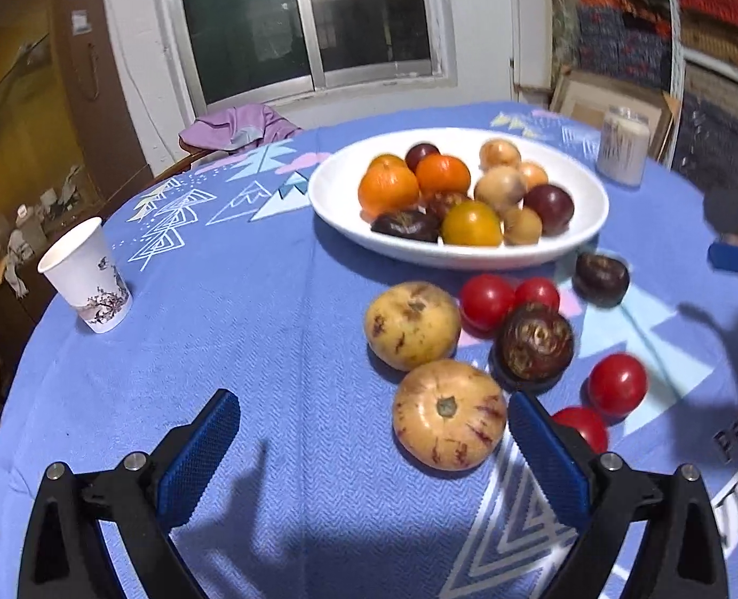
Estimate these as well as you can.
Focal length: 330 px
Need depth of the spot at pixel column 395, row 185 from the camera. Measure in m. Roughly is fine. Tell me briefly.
About 0.23 m from the camera.

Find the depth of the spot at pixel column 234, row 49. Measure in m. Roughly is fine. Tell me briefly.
Estimated at 1.01 m.

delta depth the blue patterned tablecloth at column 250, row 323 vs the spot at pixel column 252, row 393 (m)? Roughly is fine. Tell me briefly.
Looks like 0.04 m.

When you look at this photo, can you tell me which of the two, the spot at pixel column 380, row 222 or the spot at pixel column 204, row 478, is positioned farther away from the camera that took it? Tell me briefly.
The spot at pixel column 380, row 222.

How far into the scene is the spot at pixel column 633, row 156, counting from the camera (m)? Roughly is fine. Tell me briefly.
Depth: 0.25 m.

